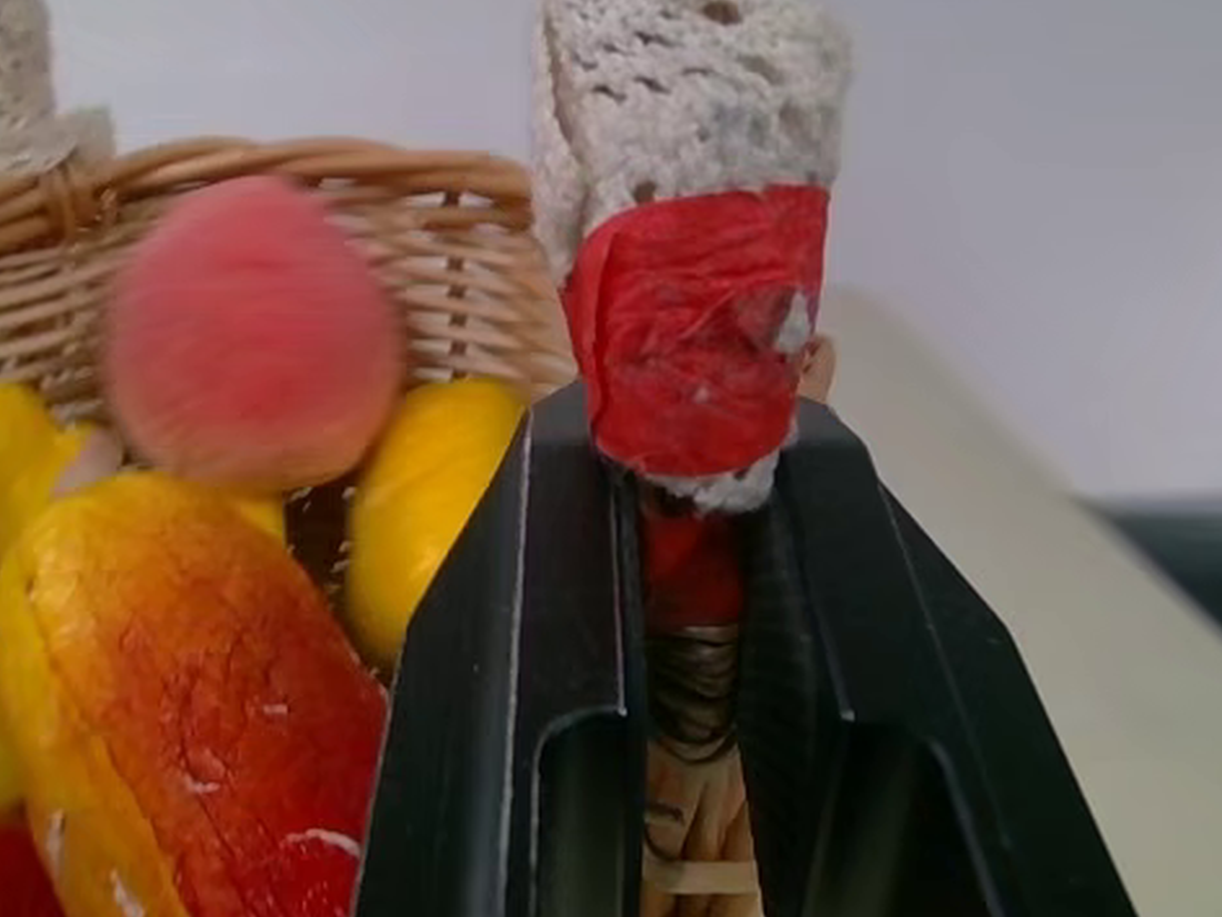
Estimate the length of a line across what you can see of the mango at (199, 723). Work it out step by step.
Physical size ≈ 4.9 cm
Endpoints: (22, 766), (375, 682)
Size in the image = sqrt((375 - 22)^2 + (766 - 682)^2) = 363 px
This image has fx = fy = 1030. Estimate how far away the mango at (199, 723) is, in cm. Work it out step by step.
Depth = focal length * physical size / size in the image = 1030 * 4.9 / 363 = 13.9 cm
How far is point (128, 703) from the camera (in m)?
0.14
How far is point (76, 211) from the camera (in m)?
0.22
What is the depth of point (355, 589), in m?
0.21
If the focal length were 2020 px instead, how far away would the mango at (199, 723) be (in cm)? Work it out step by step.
Depth = focal length * physical size / size in the image = 2020 * 4.9 / 363 = 27.3 cm
